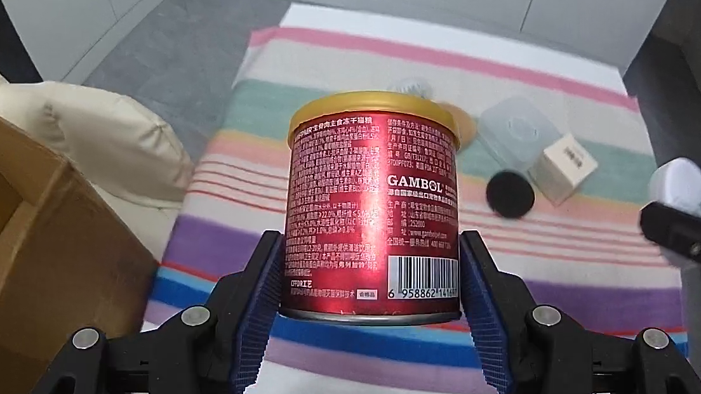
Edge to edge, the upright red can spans 4.7 cm.
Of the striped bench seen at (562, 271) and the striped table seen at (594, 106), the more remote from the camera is the striped table.
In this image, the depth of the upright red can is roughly 9.4 cm.
